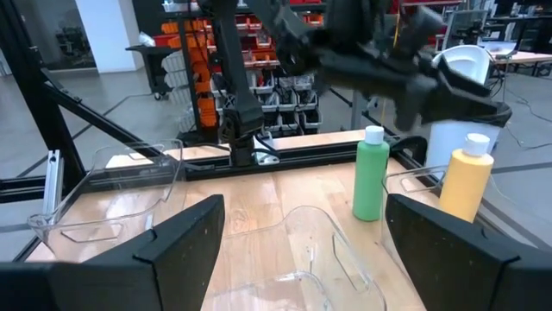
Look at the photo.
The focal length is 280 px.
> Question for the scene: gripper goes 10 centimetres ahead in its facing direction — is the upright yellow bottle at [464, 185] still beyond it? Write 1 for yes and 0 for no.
1
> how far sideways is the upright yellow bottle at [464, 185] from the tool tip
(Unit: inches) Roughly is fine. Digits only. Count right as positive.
+10
